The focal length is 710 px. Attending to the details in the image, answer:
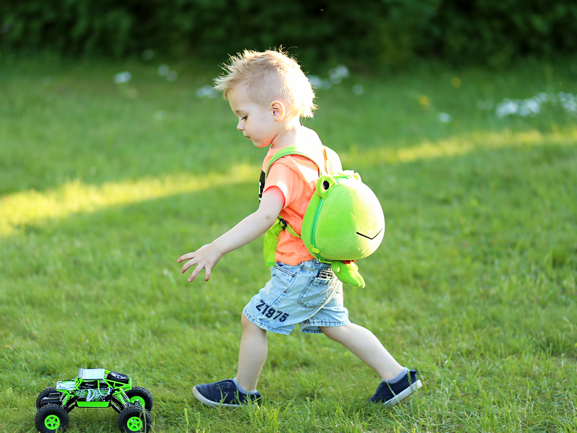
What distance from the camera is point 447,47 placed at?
34.5ft

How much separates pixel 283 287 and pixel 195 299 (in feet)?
4.25

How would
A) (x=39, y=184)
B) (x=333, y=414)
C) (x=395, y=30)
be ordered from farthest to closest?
(x=395, y=30) > (x=39, y=184) > (x=333, y=414)

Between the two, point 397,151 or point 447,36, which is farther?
point 447,36

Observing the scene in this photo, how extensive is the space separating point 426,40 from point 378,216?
26.7 feet

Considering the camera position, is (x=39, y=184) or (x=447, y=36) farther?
(x=447, y=36)

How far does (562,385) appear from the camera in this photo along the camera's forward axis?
3.26 m

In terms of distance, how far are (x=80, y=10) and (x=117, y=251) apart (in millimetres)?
6887

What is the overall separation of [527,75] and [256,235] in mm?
7642

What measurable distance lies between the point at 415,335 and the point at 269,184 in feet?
4.71

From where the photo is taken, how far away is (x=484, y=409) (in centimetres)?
305

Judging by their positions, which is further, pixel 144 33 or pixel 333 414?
pixel 144 33

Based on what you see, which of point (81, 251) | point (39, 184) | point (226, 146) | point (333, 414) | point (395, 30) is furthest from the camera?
point (395, 30)

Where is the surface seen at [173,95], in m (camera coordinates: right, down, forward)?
(-1.48, -1.57, 9.21)

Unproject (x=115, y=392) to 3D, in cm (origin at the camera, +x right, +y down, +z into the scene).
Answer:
(-70, 72, 291)

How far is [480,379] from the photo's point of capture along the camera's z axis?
3339 millimetres

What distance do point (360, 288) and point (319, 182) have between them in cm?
175

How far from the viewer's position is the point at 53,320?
12.8 feet

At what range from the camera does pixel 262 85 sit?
2.91 metres

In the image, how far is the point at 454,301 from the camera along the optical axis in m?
4.19

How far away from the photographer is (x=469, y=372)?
3394mm

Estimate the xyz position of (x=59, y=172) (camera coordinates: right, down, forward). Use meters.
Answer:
(-2.00, -0.39, 6.24)

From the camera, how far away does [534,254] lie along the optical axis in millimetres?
4660
